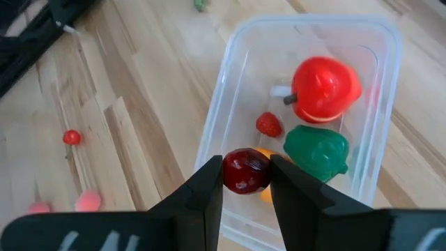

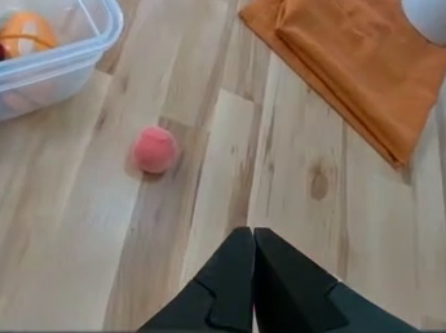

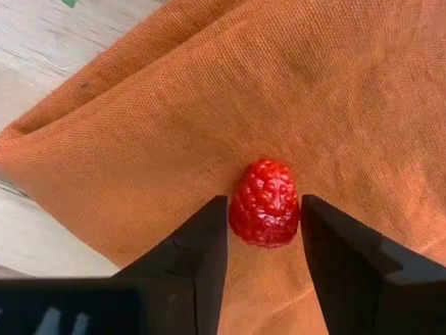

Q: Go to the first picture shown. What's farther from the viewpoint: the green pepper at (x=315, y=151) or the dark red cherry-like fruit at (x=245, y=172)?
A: The green pepper
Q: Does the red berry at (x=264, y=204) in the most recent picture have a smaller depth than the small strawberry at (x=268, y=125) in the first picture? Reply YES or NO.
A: YES
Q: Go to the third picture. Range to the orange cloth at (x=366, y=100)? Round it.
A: 9cm
